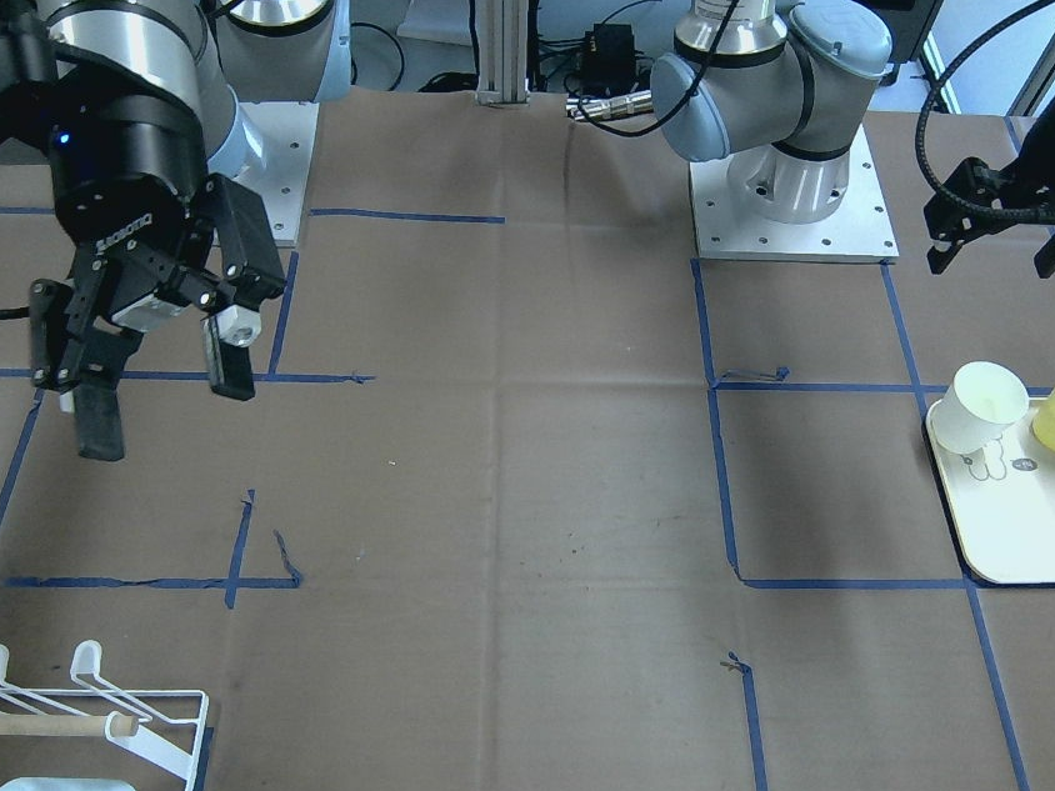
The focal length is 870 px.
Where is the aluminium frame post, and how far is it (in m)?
(501, 23), 1.090 m
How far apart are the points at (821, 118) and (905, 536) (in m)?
0.468
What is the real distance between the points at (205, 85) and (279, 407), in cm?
44.1
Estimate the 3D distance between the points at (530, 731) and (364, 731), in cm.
14.8
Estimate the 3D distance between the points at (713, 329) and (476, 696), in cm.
50.4
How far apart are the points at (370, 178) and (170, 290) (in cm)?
74.6
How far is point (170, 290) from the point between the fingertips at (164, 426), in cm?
6.6
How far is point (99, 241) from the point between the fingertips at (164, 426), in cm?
10.7
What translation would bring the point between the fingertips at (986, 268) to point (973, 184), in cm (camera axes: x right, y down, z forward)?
-5.8, -3.6, -10.0
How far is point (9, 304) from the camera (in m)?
0.993
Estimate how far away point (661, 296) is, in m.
1.044
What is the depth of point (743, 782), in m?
0.773
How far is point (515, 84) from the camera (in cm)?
116.4
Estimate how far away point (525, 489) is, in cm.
90.1
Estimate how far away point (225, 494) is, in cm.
89.0
